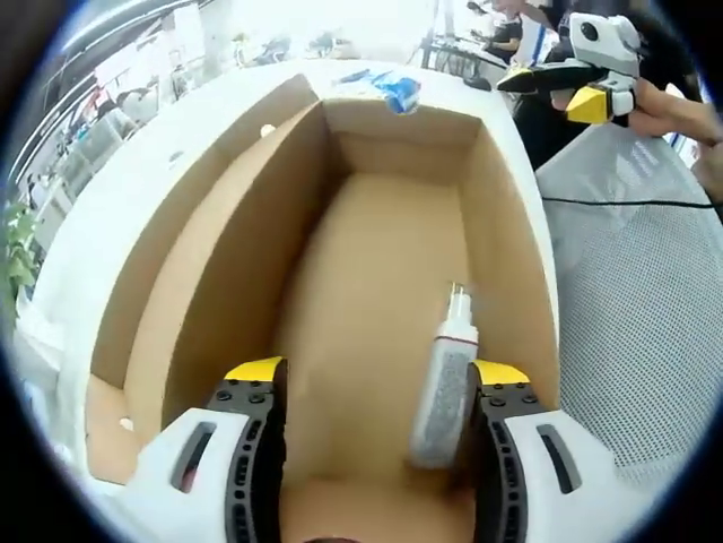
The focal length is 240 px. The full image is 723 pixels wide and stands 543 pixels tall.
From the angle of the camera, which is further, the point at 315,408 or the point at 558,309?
the point at 558,309

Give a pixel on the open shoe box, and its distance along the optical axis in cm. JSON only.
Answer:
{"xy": [226, 238], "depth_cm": 10.5}

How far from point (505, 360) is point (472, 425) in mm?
55

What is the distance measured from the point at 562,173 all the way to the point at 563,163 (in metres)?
0.018

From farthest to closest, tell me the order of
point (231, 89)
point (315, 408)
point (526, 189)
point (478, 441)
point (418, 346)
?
point (231, 89)
point (526, 189)
point (418, 346)
point (315, 408)
point (478, 441)

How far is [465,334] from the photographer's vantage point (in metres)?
0.133

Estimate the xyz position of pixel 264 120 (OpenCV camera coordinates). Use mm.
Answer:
(-114, -152, 205)

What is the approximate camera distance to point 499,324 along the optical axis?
0.128m

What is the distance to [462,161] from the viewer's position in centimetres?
21.7

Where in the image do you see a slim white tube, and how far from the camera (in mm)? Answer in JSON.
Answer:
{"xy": [444, 389], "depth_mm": 118}

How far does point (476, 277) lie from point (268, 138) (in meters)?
0.219

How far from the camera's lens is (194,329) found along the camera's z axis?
8.3cm

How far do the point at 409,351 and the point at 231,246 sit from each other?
128 millimetres

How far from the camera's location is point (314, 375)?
0.142 metres

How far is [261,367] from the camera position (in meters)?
0.092

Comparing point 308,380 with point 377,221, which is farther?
point 377,221

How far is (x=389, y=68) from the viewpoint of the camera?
1.873ft

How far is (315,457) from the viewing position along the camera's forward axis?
0.365 ft

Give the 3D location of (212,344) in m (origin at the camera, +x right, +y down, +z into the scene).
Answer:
(-0.079, 0.040, 0.095)
